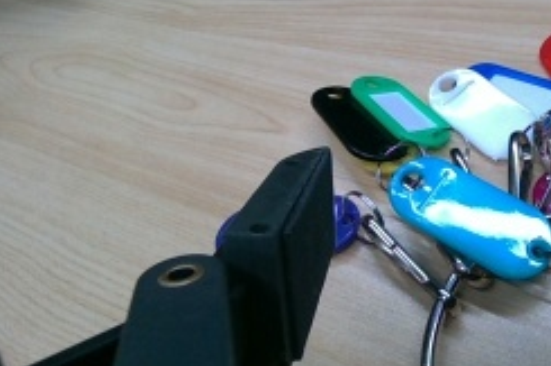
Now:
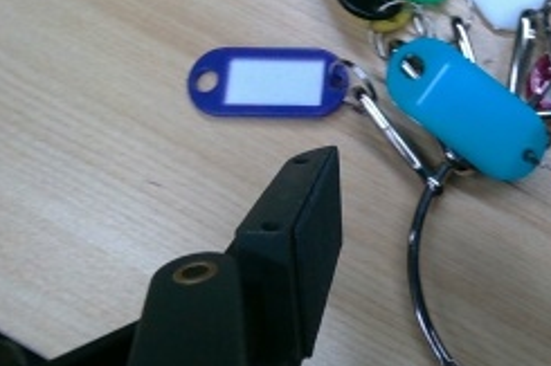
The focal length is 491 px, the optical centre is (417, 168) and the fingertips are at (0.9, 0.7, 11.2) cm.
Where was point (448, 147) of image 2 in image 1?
[455, 254]
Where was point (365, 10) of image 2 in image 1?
[372, 154]
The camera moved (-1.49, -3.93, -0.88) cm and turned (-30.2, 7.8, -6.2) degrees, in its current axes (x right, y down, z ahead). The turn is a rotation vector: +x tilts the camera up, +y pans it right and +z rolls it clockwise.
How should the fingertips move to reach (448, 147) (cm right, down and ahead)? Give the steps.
Match in image 1: (455, 254)
Lens distortion: small
Corrected for the turn = (455, 254) rotated by (30.2, -7.8, 6.2) degrees = (392, -13)
Shift in y = -13 − 147 = -160 px
Pixels from centre = -13 − 168 = -181 px
Depth = (focal length × move down − pixels from centre × move ahead) / shift = (491 × (-3.93) − (-181) × (-0.88)) / (-160) = (-1929.63 − 159.28) / (-160) = -2088.91 / (-160) = 13.1 cm
Right of the camera = (x − centre x) × depth / focal length = (448 − 417) × 13.1 / 491 = 0.8 cm
Down from the camera = (y − centre y) × depth / focal length = (147 − 168) × 13.1 / 491 = -0.6 cm
From the fingertips = (right, down, depth) − fingertips = (0.8, -0.6, 13.1) − (0.9, 0.7, 11.2) = (-0.1, -1.3, 1.9) cm
If I closed now, would that point be between the fingertips? no
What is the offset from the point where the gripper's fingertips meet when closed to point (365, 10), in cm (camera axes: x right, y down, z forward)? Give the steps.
Match in image 1: (372, 154)
Lens distortion: small
Corrected for the turn = (372, 154) rotated by (30.2, -7.8, 6.2) degrees = (305, -152)
Shift in y = -152 − 10 = -162 px
Pixels from centre = -152 − 168 = -320 px
Depth = (focal length × move down − pixels from centre × move ahead) / shift = (491 × (-3.93) − (-320) × (-0.88)) / (-162) = (-1929.63 − 281.6) / (-162) = -2211.23 / (-162) = 13.6 cm
Right of the camera = (x − centre x) × depth / focal length = (365 − 417) × 13.6 / 491 = -1.4 cm
Down from the camera = (y − centre y) × depth / focal length = (10 − 168) × 13.6 / 491 = -4.4 cm
From the fingertips = (right, down, depth) − fingertips = (-1.4, -4.4, 13.6) − (0.9, 0.7, 11.2) = (-2.3, -5.1, 2.4) cm
If I closed now, would that point be between the fingertips? no
